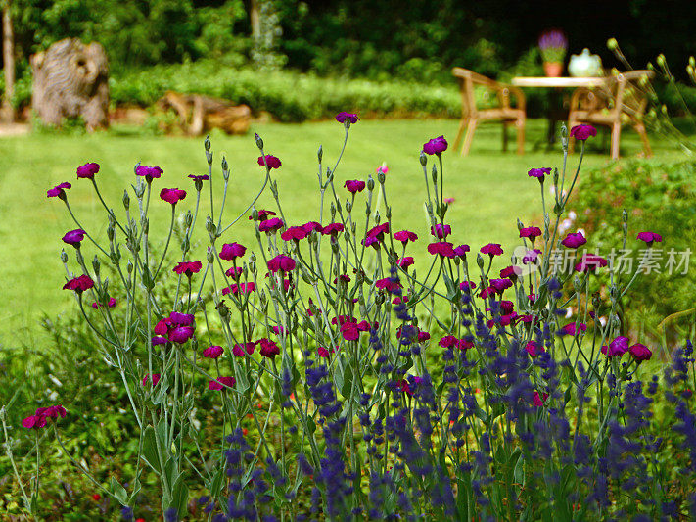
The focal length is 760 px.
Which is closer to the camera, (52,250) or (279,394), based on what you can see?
(279,394)

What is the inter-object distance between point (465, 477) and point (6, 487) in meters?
1.46

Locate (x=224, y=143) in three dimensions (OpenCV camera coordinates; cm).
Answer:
(-157, -149, 961)

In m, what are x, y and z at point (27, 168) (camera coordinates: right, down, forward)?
(-3.21, -0.92, 7.55)

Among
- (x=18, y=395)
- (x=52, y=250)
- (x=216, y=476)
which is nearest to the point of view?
(x=216, y=476)

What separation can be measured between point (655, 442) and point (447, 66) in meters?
16.7

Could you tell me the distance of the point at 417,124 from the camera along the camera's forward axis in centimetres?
1345

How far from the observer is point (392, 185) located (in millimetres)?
7331

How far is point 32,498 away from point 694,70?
3778 mm

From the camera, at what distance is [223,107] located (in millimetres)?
10345

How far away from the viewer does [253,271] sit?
193 cm

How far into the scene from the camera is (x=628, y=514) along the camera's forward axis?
5.51ft

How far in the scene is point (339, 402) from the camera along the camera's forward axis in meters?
2.39

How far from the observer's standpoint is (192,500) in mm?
2222

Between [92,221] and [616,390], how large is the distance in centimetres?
474

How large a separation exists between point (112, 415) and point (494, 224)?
364 cm

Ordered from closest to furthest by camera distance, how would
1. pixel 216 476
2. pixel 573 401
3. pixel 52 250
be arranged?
pixel 216 476
pixel 573 401
pixel 52 250

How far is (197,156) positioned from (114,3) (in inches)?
268

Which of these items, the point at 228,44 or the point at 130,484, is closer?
the point at 130,484

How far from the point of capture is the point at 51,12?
12.4 metres

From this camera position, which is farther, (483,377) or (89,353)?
(89,353)

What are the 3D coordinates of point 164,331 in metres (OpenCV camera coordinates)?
(-0.40, 0.15, 1.66)

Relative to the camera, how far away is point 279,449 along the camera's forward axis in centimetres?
256
